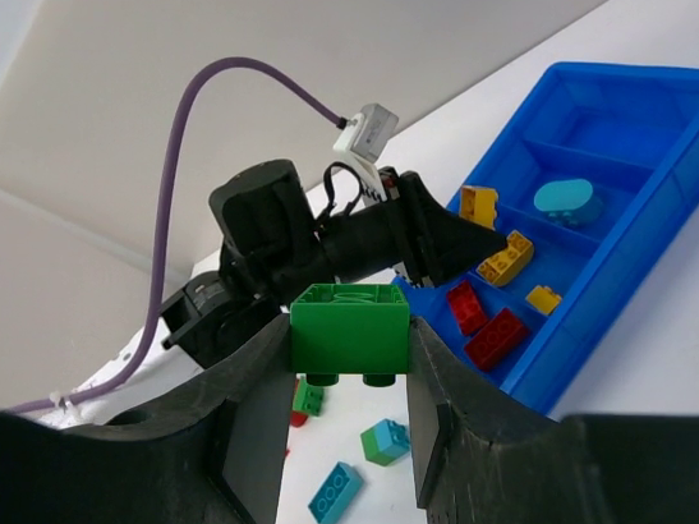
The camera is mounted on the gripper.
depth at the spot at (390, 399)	23.3 inches.
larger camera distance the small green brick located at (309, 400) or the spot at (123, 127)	The spot at (123, 127).
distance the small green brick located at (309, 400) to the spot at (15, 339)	23.0 inches.
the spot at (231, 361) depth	4.2 inches.
